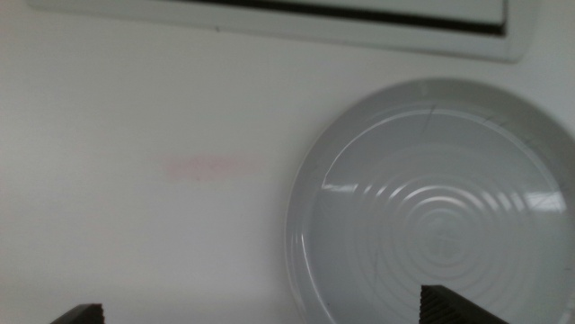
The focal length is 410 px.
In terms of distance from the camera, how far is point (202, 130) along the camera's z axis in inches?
9.66

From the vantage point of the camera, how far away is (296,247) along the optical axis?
0.763ft

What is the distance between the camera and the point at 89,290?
0.24 meters

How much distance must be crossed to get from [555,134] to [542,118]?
1.5cm

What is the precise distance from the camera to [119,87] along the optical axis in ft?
0.83

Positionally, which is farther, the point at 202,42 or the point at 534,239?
the point at 202,42

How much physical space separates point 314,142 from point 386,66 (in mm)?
64

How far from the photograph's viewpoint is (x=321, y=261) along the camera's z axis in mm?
230

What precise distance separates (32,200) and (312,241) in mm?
168

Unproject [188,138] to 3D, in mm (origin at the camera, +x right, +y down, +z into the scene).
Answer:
(-62, -16, 245)

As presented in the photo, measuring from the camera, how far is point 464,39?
0.25 m

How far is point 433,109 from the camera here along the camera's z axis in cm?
23.9

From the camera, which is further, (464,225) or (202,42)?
(202,42)

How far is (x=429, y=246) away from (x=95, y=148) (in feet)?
0.67

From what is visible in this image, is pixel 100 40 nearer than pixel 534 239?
No

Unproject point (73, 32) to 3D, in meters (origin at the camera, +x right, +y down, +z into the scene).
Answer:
(-0.139, -0.084, 0.260)

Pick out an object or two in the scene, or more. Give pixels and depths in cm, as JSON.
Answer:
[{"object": "grey bowl", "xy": [431, 208], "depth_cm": 22.9}]

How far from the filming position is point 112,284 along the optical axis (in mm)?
237
